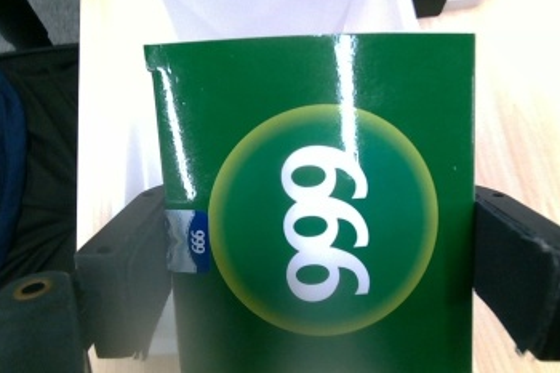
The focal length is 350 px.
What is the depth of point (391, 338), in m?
0.09
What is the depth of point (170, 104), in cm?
7.9
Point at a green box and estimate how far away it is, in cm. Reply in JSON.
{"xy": [316, 125], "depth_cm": 7.9}
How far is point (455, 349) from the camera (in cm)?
8.8
